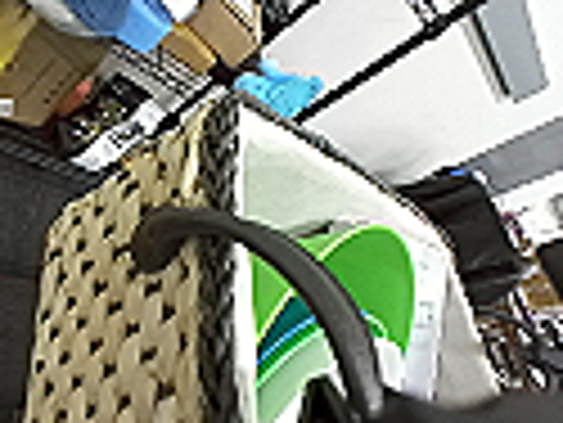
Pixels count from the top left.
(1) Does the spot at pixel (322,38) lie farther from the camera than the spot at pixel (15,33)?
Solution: Yes.
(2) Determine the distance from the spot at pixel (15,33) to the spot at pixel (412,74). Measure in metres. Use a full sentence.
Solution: The estimated distance from the spot at pixel (412,74) to the spot at pixel (15,33) is 1.18 metres.
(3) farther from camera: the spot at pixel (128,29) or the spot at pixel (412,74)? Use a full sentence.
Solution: Of the spot at pixel (128,29) and the spot at pixel (412,74), the more distant from the viewpoint is the spot at pixel (412,74).
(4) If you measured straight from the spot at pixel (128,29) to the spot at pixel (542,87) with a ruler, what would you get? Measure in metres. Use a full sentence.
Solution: Between the spot at pixel (128,29) and the spot at pixel (542,87), the distance is 1.47 metres.
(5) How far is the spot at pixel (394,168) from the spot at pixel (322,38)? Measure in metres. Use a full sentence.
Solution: The 3D distance between the spot at pixel (394,168) and the spot at pixel (322,38) comes to 0.86 metres.
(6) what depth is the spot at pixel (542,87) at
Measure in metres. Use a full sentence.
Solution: In this image, the depth of the spot at pixel (542,87) is roughly 1.51 metres.
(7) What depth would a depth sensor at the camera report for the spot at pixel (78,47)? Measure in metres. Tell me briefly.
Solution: The spot at pixel (78,47) sits 0.76 metres from the camera.
